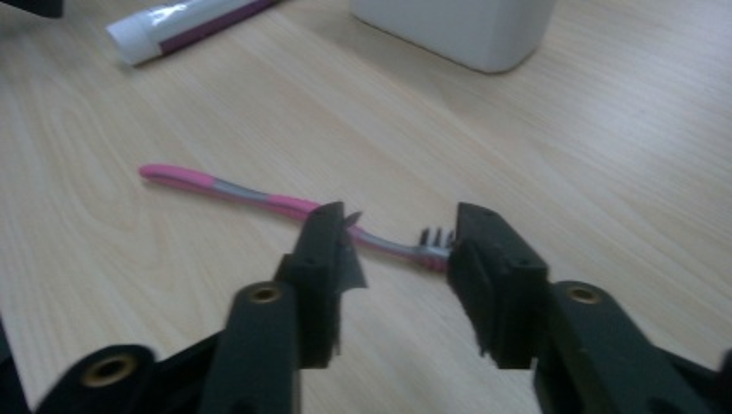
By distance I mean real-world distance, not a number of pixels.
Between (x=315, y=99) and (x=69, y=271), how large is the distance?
162 millimetres

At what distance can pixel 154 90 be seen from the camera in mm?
256

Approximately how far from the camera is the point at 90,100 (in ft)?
0.827

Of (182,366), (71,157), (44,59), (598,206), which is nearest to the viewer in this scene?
(182,366)

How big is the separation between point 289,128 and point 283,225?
2.72 inches

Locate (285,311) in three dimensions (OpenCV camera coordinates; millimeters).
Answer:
(-14, 18, 65)

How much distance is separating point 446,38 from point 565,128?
96mm

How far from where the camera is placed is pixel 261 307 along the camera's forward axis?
0.066m

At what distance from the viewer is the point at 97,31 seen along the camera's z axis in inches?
11.93

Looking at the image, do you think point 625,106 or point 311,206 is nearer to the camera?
point 311,206

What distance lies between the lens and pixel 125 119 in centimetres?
23.9

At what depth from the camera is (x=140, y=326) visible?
0.162 meters

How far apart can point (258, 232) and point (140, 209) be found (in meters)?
0.068

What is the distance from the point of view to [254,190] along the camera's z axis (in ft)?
0.662

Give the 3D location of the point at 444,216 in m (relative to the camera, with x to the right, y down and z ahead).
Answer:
(0.039, 0.005, 0.187)

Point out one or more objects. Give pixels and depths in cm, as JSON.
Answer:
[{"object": "pink toothbrush", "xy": [225, 188], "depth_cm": 19.6}, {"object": "white rectangular basket", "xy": [456, 25], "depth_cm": 23.6}]

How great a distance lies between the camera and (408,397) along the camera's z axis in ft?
0.466

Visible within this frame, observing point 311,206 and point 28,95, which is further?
point 28,95
